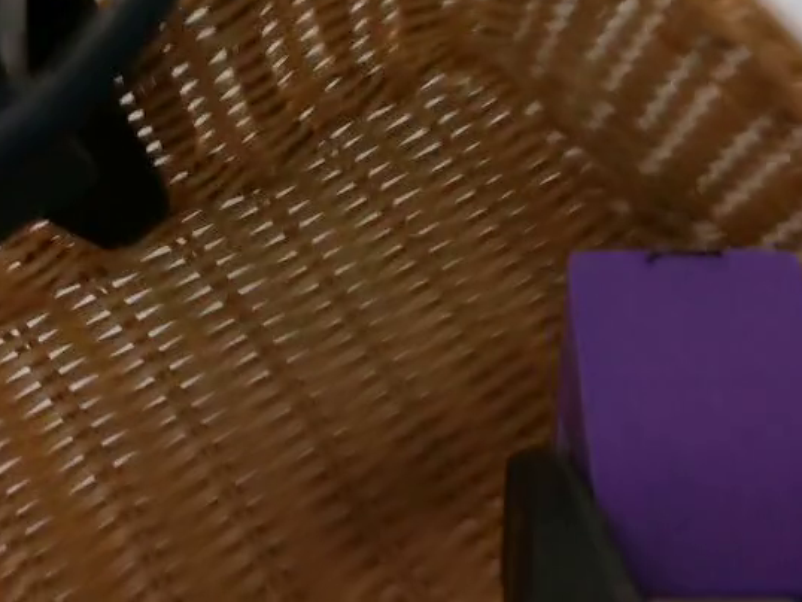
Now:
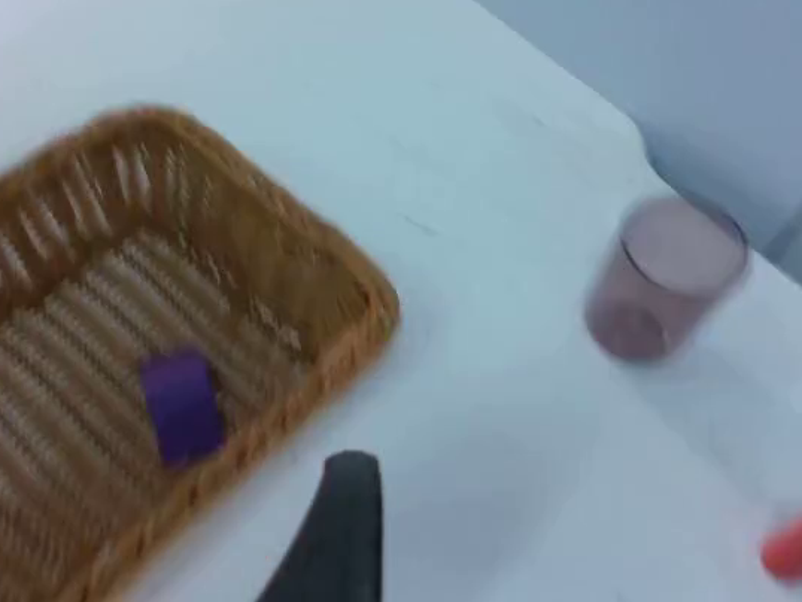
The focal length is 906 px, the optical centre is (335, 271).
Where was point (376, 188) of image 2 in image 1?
out of view
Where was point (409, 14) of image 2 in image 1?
out of view
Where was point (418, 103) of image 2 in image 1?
out of view
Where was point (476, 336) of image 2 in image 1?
out of view
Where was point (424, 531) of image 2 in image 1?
out of view
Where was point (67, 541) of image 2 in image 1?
out of view
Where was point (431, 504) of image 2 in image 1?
out of view
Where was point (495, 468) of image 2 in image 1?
out of view
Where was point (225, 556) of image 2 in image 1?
out of view
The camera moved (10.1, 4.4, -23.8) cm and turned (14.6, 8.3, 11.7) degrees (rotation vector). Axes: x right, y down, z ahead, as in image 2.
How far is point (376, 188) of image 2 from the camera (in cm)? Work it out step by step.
Same point in image 1: out of view, so can't triangulate
Depth ~ 63.5 cm
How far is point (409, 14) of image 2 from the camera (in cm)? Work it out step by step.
Same point in image 1: out of view, so can't triangulate
Depth ~ 73.8 cm
